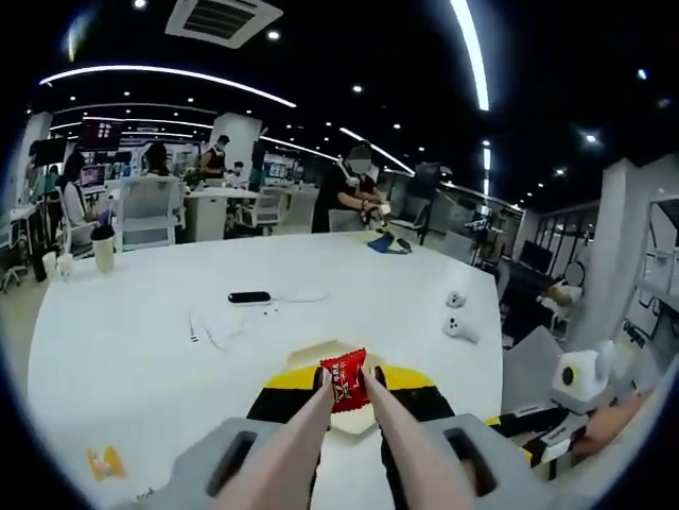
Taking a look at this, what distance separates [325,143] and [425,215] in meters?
4.229

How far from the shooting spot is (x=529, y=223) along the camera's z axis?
422.2 cm

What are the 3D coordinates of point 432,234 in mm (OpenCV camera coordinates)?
(2052, -632, 4971)

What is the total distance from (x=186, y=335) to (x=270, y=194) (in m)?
2.811

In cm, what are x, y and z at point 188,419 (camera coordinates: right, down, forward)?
(-22.9, 23.1, 20.5)

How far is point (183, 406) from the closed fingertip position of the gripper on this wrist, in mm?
314

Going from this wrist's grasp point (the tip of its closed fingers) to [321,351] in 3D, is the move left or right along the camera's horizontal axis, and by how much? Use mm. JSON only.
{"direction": "left", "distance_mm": 44}

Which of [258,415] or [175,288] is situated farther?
[175,288]

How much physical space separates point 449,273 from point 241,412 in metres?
1.325

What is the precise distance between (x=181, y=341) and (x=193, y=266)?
37.5 centimetres

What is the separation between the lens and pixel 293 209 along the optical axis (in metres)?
4.568

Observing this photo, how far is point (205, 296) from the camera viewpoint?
0.508 m

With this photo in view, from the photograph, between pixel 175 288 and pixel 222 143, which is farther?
pixel 222 143

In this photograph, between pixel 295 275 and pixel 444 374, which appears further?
pixel 295 275

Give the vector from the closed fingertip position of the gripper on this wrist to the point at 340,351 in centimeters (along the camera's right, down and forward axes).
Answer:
(-0.8, 13.7, 31.9)

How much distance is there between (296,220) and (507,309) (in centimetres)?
422.6

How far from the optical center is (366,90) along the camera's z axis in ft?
10.077

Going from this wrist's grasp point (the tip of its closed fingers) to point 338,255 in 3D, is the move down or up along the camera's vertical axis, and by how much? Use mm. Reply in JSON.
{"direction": "up", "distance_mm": 79}

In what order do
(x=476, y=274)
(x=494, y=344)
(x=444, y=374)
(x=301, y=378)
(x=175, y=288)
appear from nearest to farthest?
(x=301, y=378) < (x=444, y=374) < (x=175, y=288) < (x=494, y=344) < (x=476, y=274)

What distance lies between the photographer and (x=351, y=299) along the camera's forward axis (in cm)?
71.5

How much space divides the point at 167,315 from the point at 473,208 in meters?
5.922

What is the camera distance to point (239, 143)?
4.481m

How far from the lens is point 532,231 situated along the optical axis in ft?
13.733

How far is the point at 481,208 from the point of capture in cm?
477.9

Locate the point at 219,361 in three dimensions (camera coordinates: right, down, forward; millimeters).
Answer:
(-233, 186, 338)

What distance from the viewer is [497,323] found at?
2.437 ft

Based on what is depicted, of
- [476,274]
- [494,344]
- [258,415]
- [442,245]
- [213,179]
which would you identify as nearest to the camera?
[258,415]
